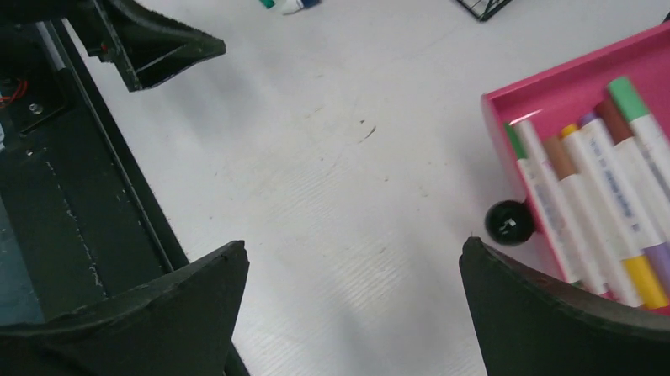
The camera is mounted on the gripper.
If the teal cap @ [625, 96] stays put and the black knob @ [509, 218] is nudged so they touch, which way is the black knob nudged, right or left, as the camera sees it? Right.
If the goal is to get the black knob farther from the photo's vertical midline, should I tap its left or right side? Left.
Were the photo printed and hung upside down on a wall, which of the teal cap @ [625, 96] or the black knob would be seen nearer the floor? The teal cap.
